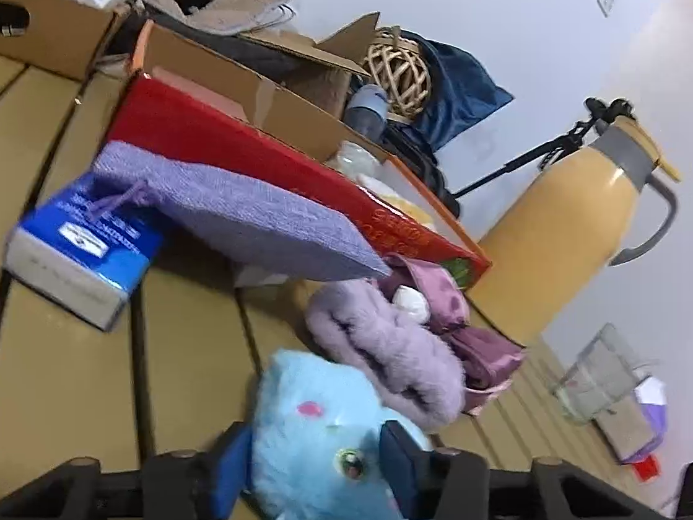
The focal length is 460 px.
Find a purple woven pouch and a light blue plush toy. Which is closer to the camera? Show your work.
Purple woven pouch: pixel (252, 221), depth ≈ 19.2 cm
Light blue plush toy: pixel (321, 489), depth ≈ 13.9 cm
Comparison: 13.9 < 19.2
Closer to the camera: light blue plush toy
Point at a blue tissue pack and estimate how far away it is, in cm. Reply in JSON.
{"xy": [83, 263], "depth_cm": 15.2}
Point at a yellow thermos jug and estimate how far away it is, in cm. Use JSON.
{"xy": [562, 232], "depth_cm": 46.6}
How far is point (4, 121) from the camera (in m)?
0.224
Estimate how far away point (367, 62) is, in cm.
88.5
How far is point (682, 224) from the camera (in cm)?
128.1
